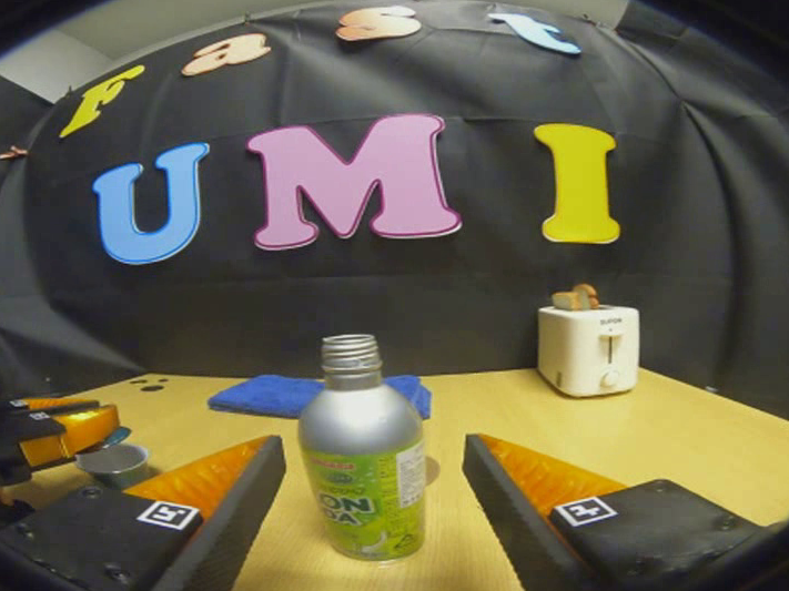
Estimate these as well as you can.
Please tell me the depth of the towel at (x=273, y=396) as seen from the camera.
54.9 centimeters.

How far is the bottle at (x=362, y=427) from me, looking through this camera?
16.0 centimeters.

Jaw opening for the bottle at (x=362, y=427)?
6.0 centimeters.

